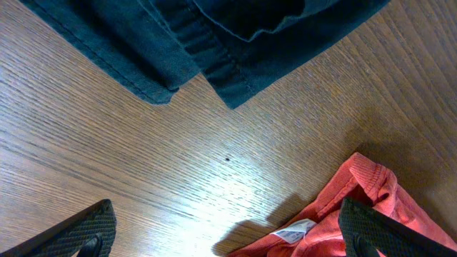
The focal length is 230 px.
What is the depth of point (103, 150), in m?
0.145
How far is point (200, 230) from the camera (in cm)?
19.7
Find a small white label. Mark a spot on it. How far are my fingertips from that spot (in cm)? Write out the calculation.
Where the fingertips would meet: pixel (226, 211), depth ≈ 9.5 cm
Small white label: pixel (293, 233), depth ≈ 20.3 cm
Forward = object depth - fingertip depth = 20.3 - 9.5 = 10.8 cm
Right of the fingertips ≈ 5.7 cm
Down from the fingertips ≈ 5.8 cm
Straight-line distance = √(forward² + right² + down²) = √(10.8² + 5.7² + 5.8²) = 13.5 cm
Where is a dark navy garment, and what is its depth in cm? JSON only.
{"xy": [156, 41], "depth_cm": 9.0}
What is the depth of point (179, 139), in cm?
14.9
